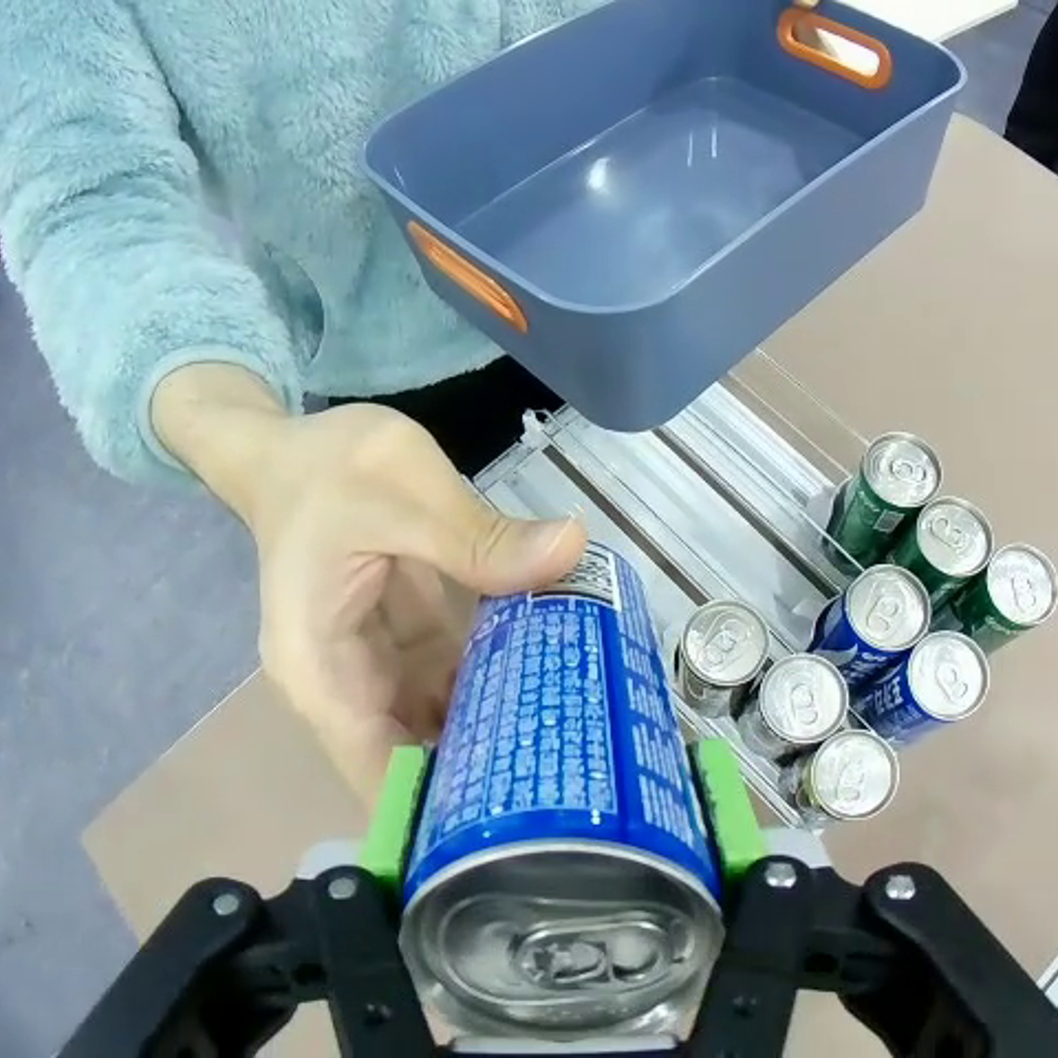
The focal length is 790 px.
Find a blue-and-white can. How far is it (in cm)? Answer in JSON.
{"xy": [565, 915], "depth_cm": 10.0}
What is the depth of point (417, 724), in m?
0.20
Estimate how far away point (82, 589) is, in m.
1.62
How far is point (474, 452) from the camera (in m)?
0.75
